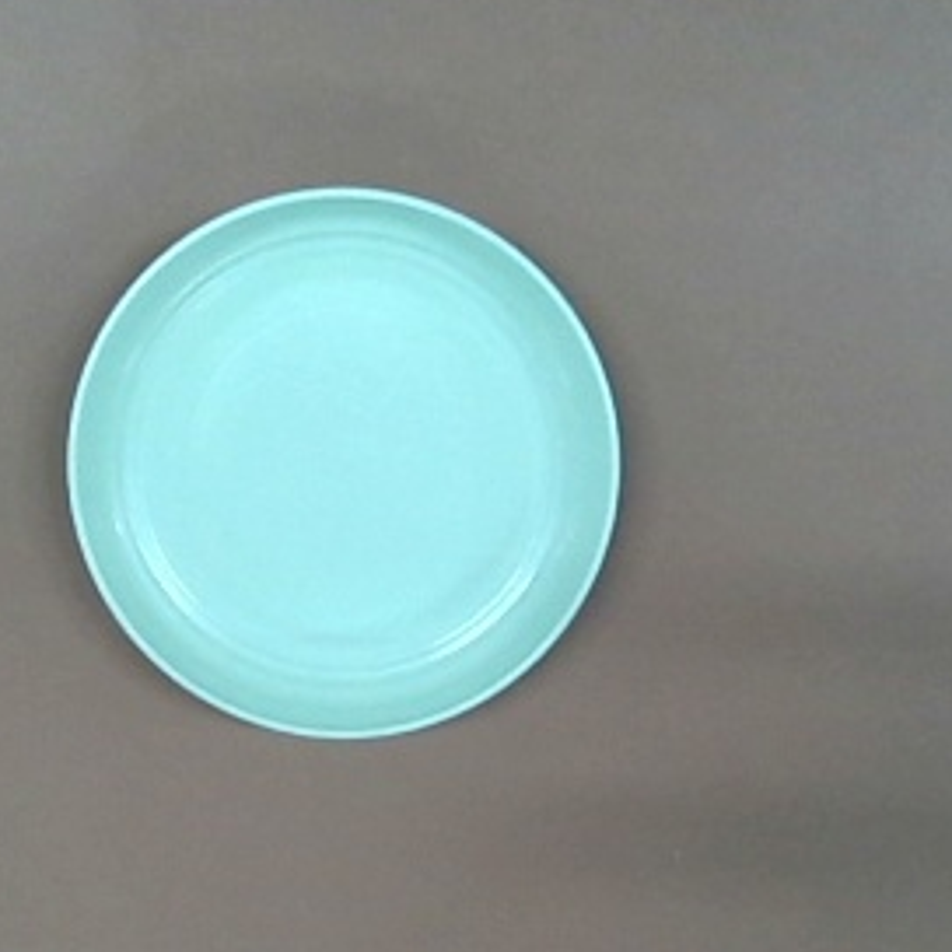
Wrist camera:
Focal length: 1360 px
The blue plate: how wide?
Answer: 197 mm.
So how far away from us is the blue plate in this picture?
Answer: 506 mm.
